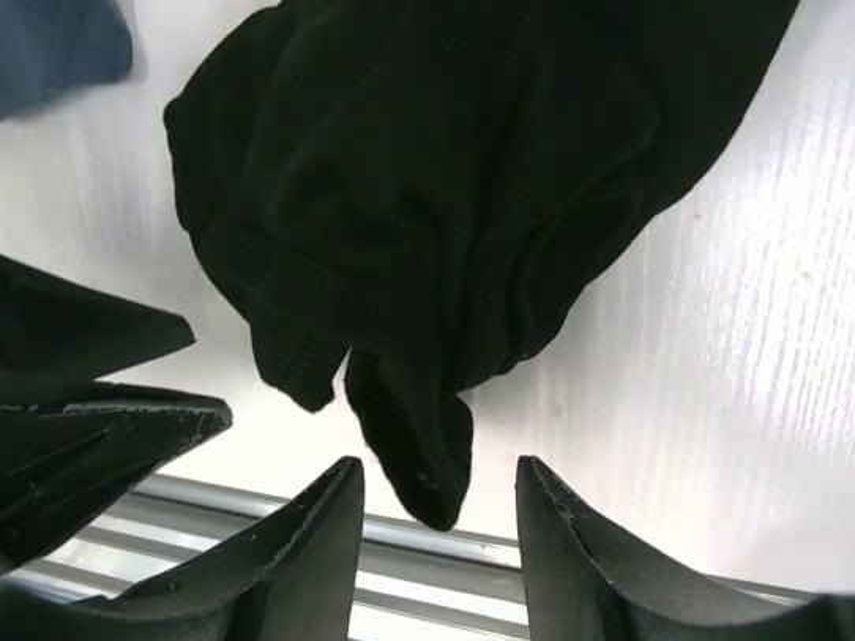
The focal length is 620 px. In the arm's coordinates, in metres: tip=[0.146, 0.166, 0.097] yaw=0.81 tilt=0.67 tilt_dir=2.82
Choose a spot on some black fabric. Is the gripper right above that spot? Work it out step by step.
Black fabric: pixel (410, 177)
Spot straight below the gripper: (461, 441)
Gap right in the image ≈ -0.006 m
Gap up in the image ≈ 0.066 m
Image right, in the arm's axes = (cos(yaw), sin(yaw)) = (cos(0.81), sin(0.81)) = (0.689, 0.724)
Image up, in the arm's axes = (-sin(yaw), cos(yaw)) = (-0.724, 0.689)
Move = gap right · image right + gap up · image up = -0.006 · (0.689, 0.724) + 0.066 · (-0.724, 0.689) = (-0.052, 0.041) m
New position = tip + move = (0.146, 0.166) + (-0.052, 0.041) = (0.094, 0.207) m
Distance to move = √((-0.052)² + 0.041²) = 0.066 m
Lined up (within 0.02 m)? 0.066 ≥ 0.02, so no
